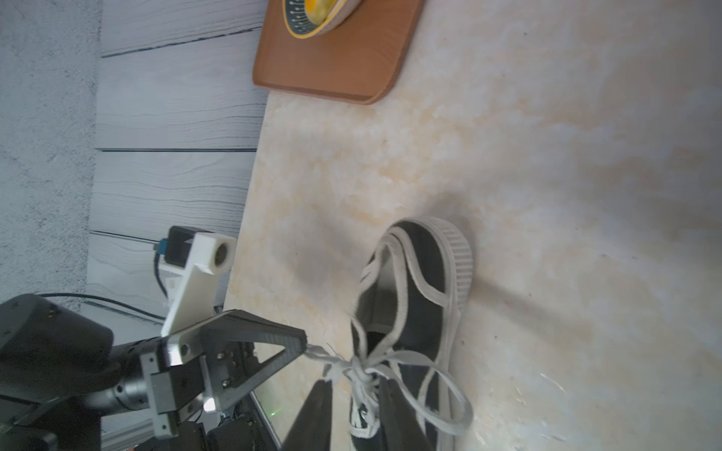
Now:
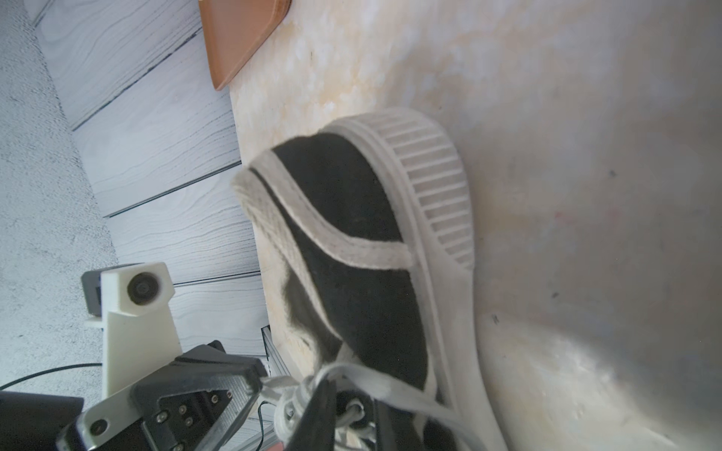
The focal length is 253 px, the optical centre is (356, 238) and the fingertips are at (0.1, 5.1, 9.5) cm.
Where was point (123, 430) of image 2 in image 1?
[199, 358]
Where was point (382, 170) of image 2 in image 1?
[445, 258]
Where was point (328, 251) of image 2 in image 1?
[419, 288]
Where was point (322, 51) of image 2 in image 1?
[395, 146]
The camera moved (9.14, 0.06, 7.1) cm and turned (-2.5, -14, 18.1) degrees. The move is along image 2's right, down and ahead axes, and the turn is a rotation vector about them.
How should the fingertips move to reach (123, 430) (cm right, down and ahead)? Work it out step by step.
Same point in image 1: (199, 358)
Lens distortion: small
Corrected for the turn = (199, 358) rotated by (2.5, 14, -18.1) degrees = (313, 364)
Shift in x = 313 - 123 = 190 px
Pixels from centre = 313 - 356 = -43 px
Depth = (focal length × move right - pixels from centre × move ahead) / shift = (253 × 9.14 - (-43) × 7.1) / 190 = (2312.42 - (-305.3)) / 190 = 2617.72 / 190 = 13.8 cm
Right of the camera ≈ -12.8 cm
Down from the camera ≈ 9.8 cm
From the fingertips = (right, down, depth) - fingertips = (-12.8, 9.8, 13.8) - (0.1, 5.1, 9.5) = (-12.9, 4.7, 4.3) cm
Would closing now pinch that exact spot? no
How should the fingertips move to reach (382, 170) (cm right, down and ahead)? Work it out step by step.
Same point in image 1: (445, 258)
Lens distortion: small
Corrected for the turn = (445, 258) rotated by (2.5, 14, -18.1) degrees = (522, 206)
Shift in x = 522 - 382 = 140 px
Pixels from centre = 522 - 356 = 166 px
Depth = (focal length × move right - pixels from centre × move ahead) / shift = (253 × 9.14 - 166 × 7.1) / 140 = (2312.42 - 1178.6) / 140 = 1133.82 / 140 = 8.1 cm
Right of the camera ≈ 0.8 cm
Down from the camera ≈ -2.0 cm
From the fingertips = (right, down, depth) - fingertips = (0.8, -2.0, 8.1) - (0.1, 5.1, 9.5) = (0.7, -7.1, -1.4) cm
Would closing now pinch that exact spot? no
